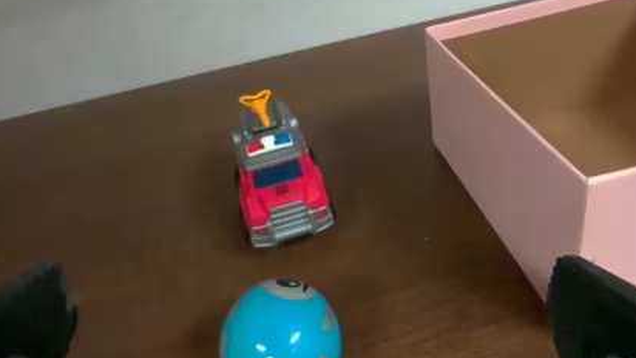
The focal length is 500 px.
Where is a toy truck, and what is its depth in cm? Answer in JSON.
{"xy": [287, 210], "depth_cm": 32.8}
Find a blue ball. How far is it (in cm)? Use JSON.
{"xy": [280, 330], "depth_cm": 22.8}
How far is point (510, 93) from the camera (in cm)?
39.6
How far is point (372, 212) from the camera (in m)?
0.36
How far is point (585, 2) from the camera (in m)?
0.37
